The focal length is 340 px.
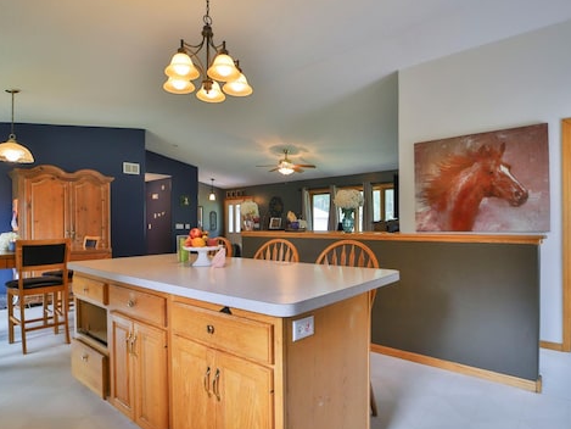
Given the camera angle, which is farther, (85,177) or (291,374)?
(85,177)

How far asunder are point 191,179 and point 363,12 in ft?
23.8

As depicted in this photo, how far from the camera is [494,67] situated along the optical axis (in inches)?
123

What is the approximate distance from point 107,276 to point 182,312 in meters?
0.64

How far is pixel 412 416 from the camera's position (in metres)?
1.91

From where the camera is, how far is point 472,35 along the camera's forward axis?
309 centimetres

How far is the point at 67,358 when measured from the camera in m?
3.06

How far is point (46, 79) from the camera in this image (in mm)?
4155

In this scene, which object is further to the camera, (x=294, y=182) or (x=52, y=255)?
(x=294, y=182)

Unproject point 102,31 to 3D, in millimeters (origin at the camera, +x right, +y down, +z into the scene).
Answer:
(-1537, -1568, 3157)

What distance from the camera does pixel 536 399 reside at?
200 cm

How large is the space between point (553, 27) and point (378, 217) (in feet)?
20.1

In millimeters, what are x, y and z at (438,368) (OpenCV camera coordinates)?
(1176, 1175, 2492)

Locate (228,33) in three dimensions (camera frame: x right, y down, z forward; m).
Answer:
(-0.50, -1.64, 3.21)

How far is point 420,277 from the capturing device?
102 inches

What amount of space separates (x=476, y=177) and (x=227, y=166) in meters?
6.81

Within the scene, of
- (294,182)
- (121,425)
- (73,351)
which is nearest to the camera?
(121,425)

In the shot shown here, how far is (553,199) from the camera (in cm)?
283

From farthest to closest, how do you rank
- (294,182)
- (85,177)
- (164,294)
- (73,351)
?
(294,182)
(85,177)
(73,351)
(164,294)

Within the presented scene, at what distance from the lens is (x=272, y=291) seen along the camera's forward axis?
126cm

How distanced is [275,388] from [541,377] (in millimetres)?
2149

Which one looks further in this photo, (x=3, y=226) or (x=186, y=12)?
(x=3, y=226)

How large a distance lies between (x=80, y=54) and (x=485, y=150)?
402 centimetres
